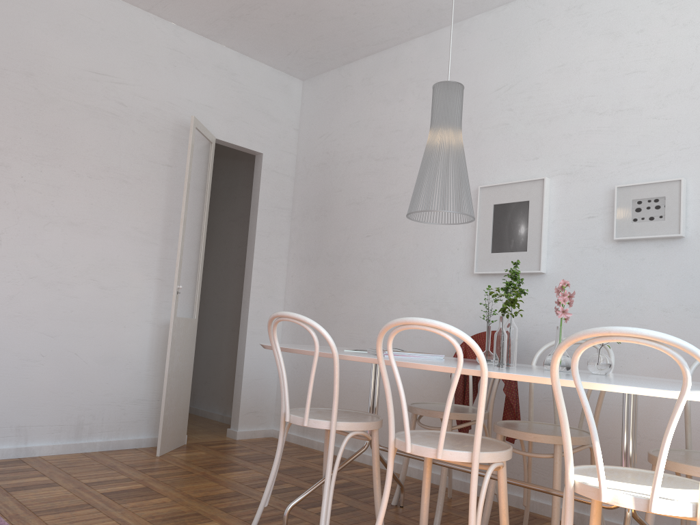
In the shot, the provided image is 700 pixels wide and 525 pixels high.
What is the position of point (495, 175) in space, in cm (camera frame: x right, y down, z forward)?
(86, -58, 359)

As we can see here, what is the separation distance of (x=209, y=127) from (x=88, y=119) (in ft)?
2.87

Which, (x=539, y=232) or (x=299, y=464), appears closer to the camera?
(x=539, y=232)

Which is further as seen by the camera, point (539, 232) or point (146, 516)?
point (539, 232)

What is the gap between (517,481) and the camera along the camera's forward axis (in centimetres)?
223

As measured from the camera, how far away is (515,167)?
3.50 meters

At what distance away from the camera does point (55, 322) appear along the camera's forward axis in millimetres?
3652

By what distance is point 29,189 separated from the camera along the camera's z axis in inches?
140

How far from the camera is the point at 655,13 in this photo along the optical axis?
3.03m

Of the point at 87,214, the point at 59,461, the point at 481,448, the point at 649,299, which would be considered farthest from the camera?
the point at 87,214

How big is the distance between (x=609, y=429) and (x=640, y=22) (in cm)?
205

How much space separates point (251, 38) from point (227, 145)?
2.61 ft

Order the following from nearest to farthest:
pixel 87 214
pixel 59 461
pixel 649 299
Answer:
pixel 649 299
pixel 59 461
pixel 87 214

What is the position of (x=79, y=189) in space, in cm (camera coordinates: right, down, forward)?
(-168, -52, 377)

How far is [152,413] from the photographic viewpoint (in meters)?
4.07

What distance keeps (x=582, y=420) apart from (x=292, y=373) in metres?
2.51

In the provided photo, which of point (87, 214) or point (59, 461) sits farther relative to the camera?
point (87, 214)

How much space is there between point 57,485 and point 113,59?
261cm

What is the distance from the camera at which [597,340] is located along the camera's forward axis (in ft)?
4.82

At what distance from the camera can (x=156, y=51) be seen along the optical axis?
4140 mm

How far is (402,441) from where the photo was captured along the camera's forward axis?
2.00 meters

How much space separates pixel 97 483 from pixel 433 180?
226cm

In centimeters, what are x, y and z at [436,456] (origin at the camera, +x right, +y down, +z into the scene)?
(27, 57, 189)
